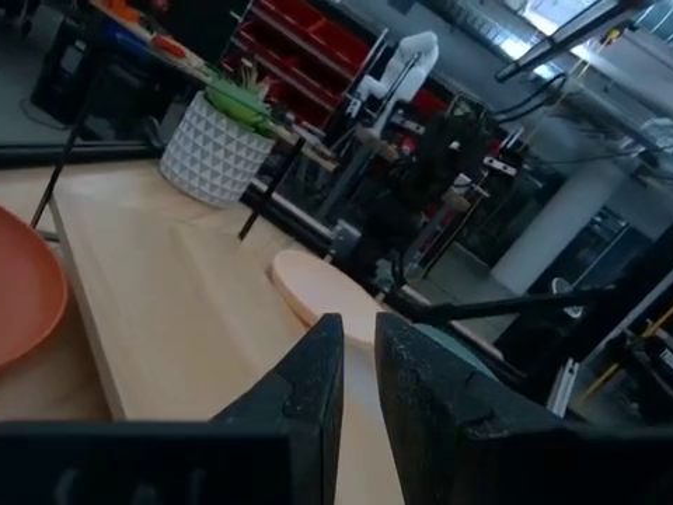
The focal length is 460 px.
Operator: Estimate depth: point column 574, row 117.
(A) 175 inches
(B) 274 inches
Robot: A
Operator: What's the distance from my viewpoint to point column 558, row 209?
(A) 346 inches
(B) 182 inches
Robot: B
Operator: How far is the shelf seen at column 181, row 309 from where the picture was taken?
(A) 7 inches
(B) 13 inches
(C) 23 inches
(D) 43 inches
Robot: B
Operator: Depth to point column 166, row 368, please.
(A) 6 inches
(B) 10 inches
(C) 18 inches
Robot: B
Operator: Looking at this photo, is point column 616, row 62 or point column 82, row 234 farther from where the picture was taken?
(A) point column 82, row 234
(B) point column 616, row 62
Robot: B
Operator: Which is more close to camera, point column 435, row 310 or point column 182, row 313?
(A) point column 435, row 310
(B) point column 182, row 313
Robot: B
